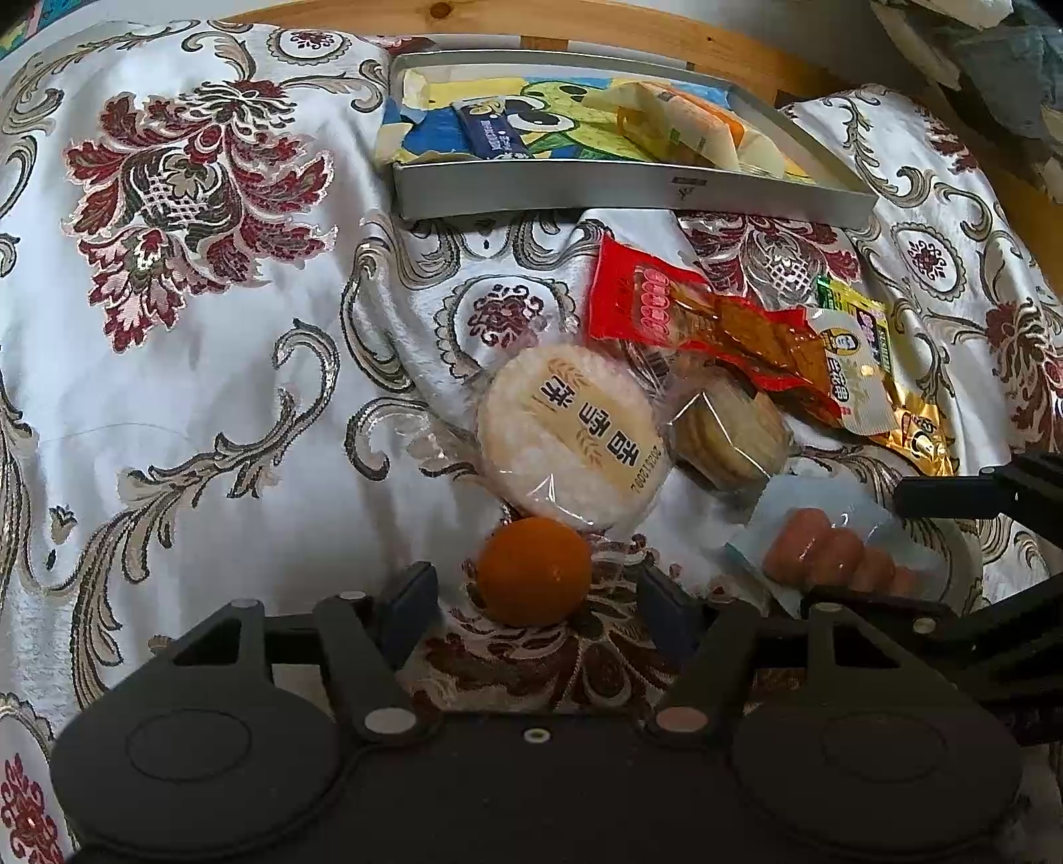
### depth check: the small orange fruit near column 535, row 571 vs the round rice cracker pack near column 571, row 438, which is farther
The round rice cracker pack is deeper.

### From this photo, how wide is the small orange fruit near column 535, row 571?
I'd say 36 mm.

